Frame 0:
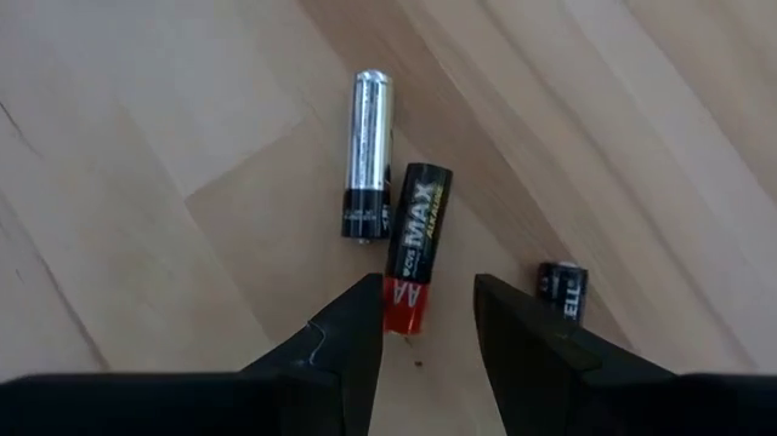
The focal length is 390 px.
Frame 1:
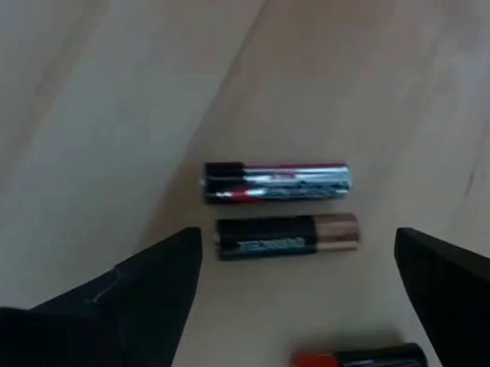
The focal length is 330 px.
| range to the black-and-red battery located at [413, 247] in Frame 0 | 0.11 metres. |
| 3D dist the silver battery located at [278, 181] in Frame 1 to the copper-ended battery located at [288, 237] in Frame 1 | 0.02 metres. |
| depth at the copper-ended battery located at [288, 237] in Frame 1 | 0.11 metres. |
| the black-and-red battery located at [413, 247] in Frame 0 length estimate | 0.05 metres. |
